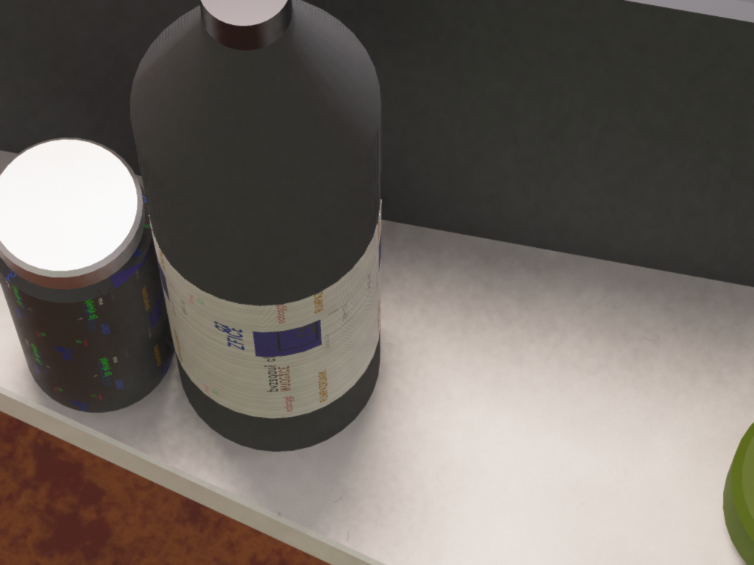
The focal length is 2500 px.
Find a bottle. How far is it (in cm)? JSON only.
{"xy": [265, 215], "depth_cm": 85.7}
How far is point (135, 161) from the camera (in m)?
1.110
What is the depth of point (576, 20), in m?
0.925
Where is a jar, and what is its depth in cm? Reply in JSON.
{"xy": [82, 275], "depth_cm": 94.9}
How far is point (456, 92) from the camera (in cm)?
99.3
